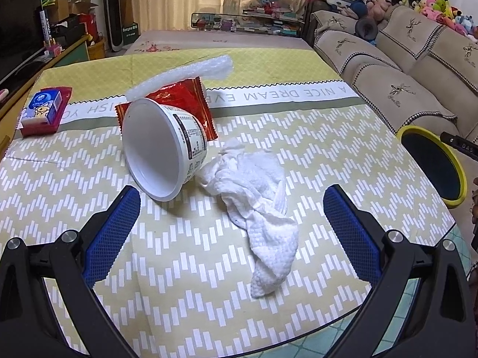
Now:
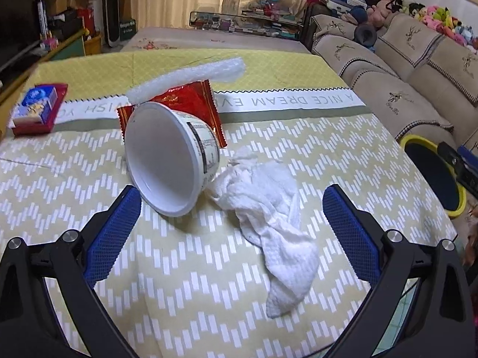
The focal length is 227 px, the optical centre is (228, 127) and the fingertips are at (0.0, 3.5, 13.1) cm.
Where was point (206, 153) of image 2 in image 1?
[191, 141]
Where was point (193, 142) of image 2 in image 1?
[177, 131]
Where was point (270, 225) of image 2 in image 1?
[255, 209]
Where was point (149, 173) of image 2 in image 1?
[144, 163]
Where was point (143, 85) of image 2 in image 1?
[140, 85]
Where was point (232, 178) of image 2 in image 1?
[220, 165]
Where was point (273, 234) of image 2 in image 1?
[257, 217]
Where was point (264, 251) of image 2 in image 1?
[249, 233]
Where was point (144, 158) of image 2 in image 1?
[139, 149]
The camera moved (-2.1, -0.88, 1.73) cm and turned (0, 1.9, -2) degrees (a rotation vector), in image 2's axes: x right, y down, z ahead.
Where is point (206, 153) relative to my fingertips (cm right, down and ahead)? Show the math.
Same point in image 1: (191, 141)
Lens distortion: small
Corrected for the turn = (191, 141) rotated by (0, -1.9, 2) degrees = (183, 140)
Parallax in x = 183 - 206 = -23 px
Pixels from centre = 183 - 228 = -45 px
Depth = (focal length × move right - pixels from centre × move ahead) / parallax = (227 × (-2.1) - (-45) × 1.73) / (-23) = (-476.7 - (-77.85)) / (-23) = -398.85 / (-23) = 17.3 cm
Right of the camera = (x - centre x) × depth / focal length = (206 - 228) × 17.3 / 227 = -1.7 cm
Down from the camera = (y - centre y) × depth / focal length = (153 - 127) × 17.3 / 227 = 2.0 cm
From the fingertips = (right, down, depth) - fingertips = (-1.7, 2.0, 17.3) - (0.0, 3.5, 13.1) = (-1.7, -1.5, 4.2) cm
Between the fingers? no
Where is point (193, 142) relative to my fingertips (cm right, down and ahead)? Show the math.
Same point in image 1: (177, 131)
Lens distortion: small
Corrected for the turn = (177, 131) rotated by (0, -1.9, 2) degrees = (169, 129)
Parallax in x = 169 - 193 = -24 px
Pixels from centre = 169 - 228 = -59 px
Depth = (focal length × move right - pixels from centre × move ahead) / parallax = (227 × (-2.1) - (-59) × 1.73) / (-24) = (-476.7 - (-102.07)) / (-24) = -374.63 / (-24) = 15.6 cm
Right of the camera = (x - centre x) × depth / focal length = (193 - 228) × 15.6 / 227 = -2.4 cm
Down from the camera = (y - centre y) × depth / focal length = (142 - 127) × 15.6 / 227 = 1.0 cm
From the fingertips = (right, down, depth) - fingertips = (-2.4, 1.0, 15.6) - (0.0, 3.5, 13.1) = (-2.4, -2.5, 2.5) cm
Between the fingers? no
